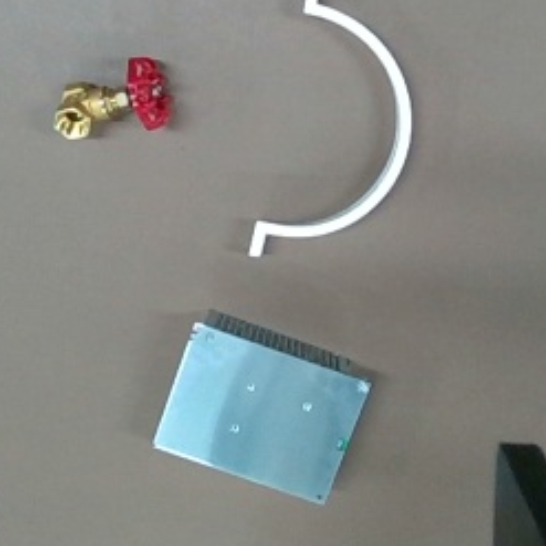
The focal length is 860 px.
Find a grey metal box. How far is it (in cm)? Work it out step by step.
Position in the image: (261, 405)
Edge pixels: (176, 376), (353, 439)
Size in the image = √((353 - 176)² + (439 - 376)²) = 188 px
Physical size ≈ 13.2 cm
Distance = focal length · physical size / size in the image = 860 · 13.2 / 188 = 60.4 cm
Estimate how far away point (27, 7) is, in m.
0.605
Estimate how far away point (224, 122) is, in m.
0.613
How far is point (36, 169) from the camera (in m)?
0.620
